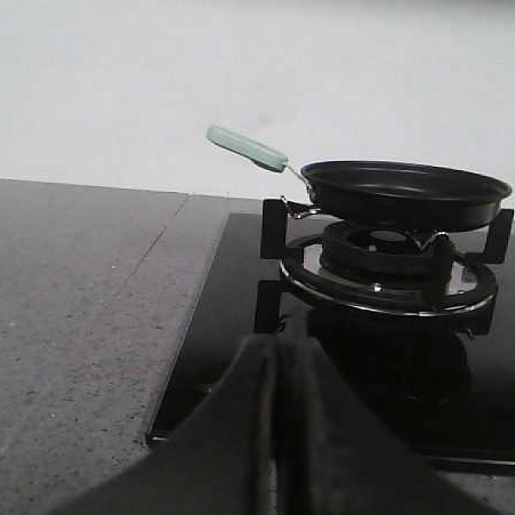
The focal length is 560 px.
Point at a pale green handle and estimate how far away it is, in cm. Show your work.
Location: (266, 157)
Edge pixels: (209, 129), (285, 166)
Size in the image = √((285 − 209)² + (166 − 129)²) = 85 px
True size ≈ 5.9 cm
Distance from the camera = focal length × true size / size in the image = 560 × 5.9 / 85 = 38.9 cm
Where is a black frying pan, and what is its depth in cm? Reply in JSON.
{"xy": [401, 196], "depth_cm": 37.2}
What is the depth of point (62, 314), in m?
0.375
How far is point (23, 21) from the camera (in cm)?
67.3
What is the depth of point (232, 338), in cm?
35.2
